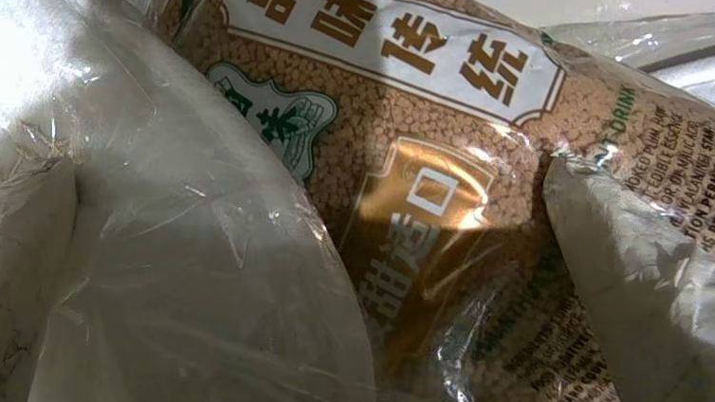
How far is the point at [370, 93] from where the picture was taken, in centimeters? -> 14.5 cm
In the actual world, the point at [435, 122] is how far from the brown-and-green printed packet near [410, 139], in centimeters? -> 0.7 cm
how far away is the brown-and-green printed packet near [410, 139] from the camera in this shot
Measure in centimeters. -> 14.3 cm
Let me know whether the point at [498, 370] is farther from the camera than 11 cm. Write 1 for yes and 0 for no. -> 1
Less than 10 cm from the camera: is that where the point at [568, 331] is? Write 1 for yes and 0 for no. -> 0
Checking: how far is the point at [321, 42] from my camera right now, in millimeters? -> 148 mm
